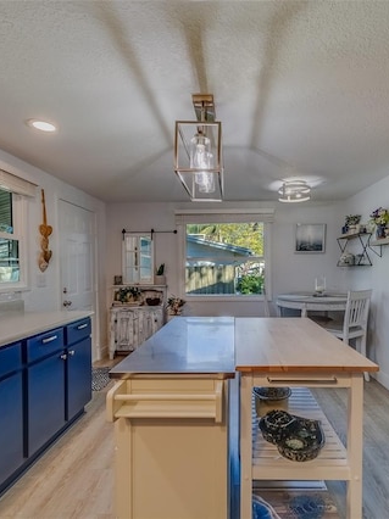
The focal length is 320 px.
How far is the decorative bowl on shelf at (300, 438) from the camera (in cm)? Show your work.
Endpoints: (277, 439), (324, 439)
True size ≈ 21.5 cm
Size in the image = 324 - 277 = 47 px
Depth = focal length × true size / size in the image = 320 × 21.5 / 47 = 146.4 cm
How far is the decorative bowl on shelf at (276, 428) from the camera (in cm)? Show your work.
Endpoints: (285, 410), (264, 439)
True size ≈ 17.6 cm
Size in the image = √((285 - 264)² + (439 - 410)²) = 36 px
Depth = focal length × true size / size in the image = 320 × 17.6 / 36 = 156.4 cm
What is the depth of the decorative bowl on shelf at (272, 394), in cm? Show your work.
Endpoints: (253, 393), (291, 393)
True size ≈ 21.6 cm
Size in the image = 291 - 253 = 38 px
Depth = focal length × true size / size in the image = 320 × 21.6 / 38 = 181.9 cm
